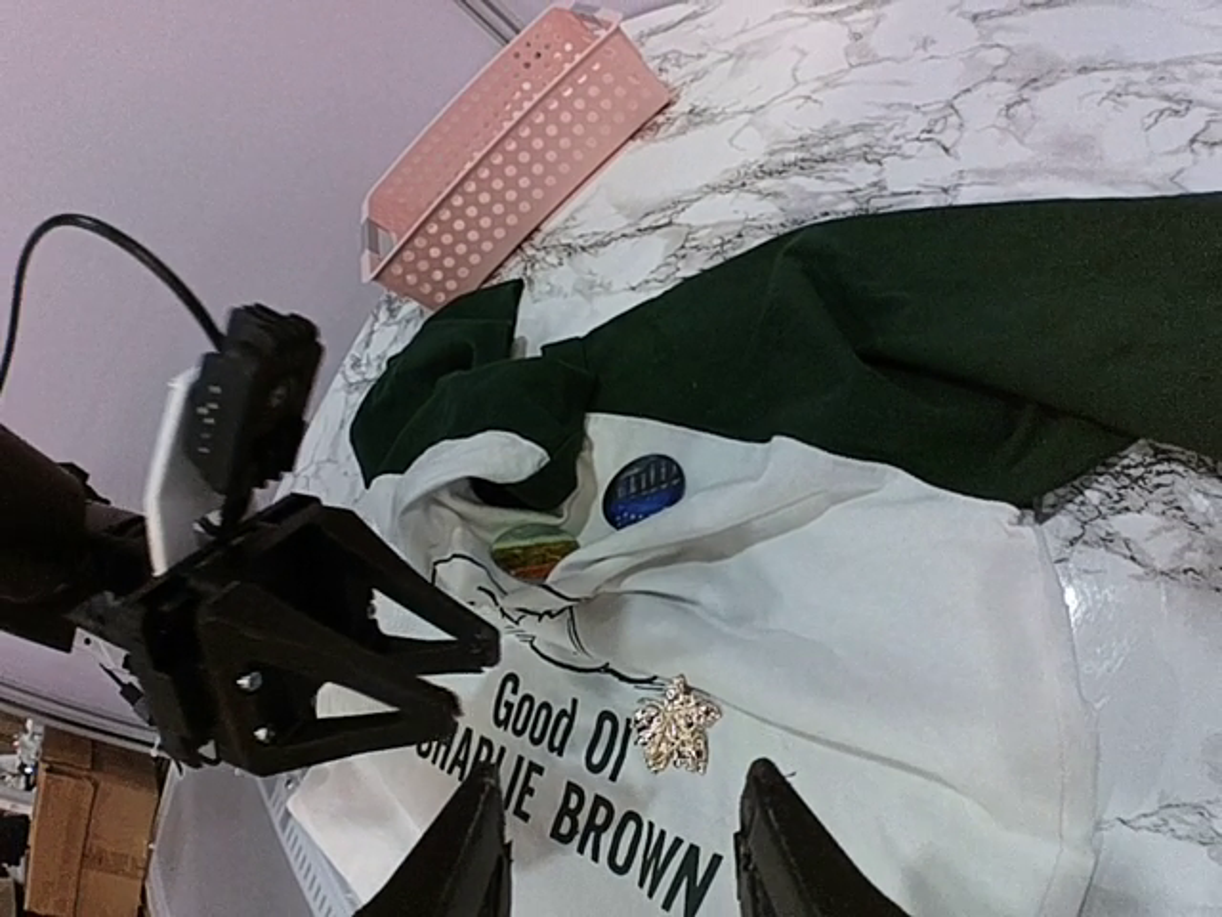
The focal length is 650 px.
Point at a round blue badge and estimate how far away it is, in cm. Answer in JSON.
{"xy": [652, 482], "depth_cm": 31.2}
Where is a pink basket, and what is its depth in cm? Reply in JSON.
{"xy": [569, 90], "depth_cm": 43.4}
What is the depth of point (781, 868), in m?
0.064
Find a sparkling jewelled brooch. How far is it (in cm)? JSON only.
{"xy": [673, 725], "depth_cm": 25.2}
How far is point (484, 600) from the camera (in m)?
0.290
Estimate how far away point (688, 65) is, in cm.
48.3
